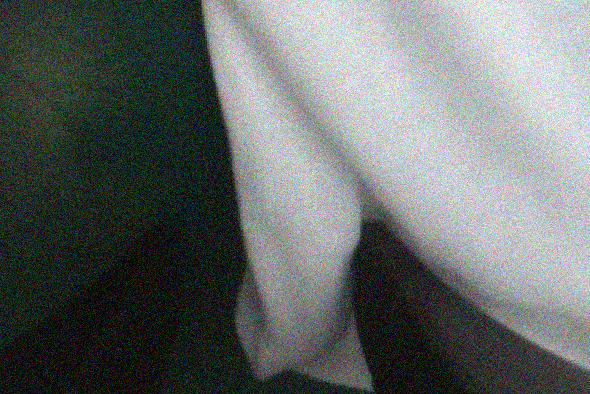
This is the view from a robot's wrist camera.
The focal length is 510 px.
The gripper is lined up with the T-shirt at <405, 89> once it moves 25 mm to the right and 44 mm up.
